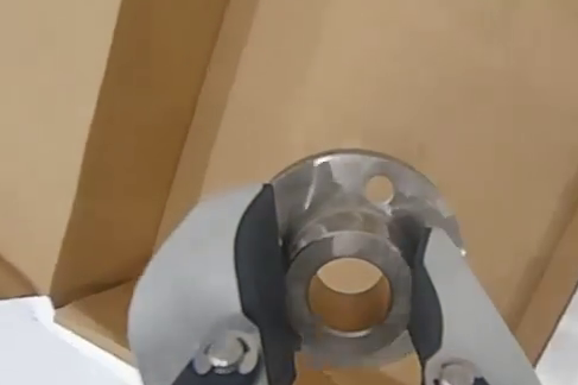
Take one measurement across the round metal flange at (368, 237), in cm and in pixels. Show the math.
Actual span: about 5.1 cm
Opposite edges: (359, 151), (383, 364)
Span in the image = sqrt((383 - 359)^2 + (364 - 151)^2) = 214 px
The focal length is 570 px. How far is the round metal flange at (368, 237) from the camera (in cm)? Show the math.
Distance = focal length * actual span / span in the image = 570 * 5.1 / 214 = 13.6 cm
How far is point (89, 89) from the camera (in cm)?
25.9
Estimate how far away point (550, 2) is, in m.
0.252
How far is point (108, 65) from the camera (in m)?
0.255
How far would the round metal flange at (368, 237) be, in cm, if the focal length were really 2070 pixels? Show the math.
Distance = focal length * actual span / span in the image = 2070 * 5.1 / 214 = 49.3 cm
